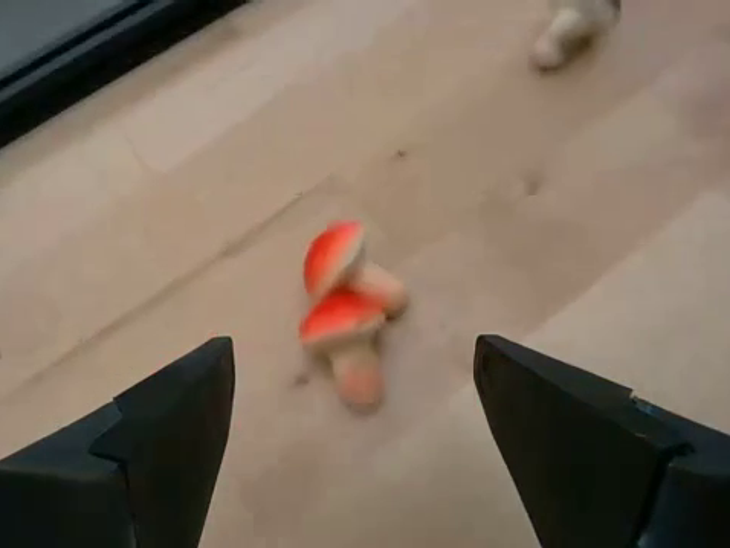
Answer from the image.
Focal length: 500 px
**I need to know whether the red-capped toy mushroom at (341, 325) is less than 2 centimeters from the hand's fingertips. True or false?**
False.

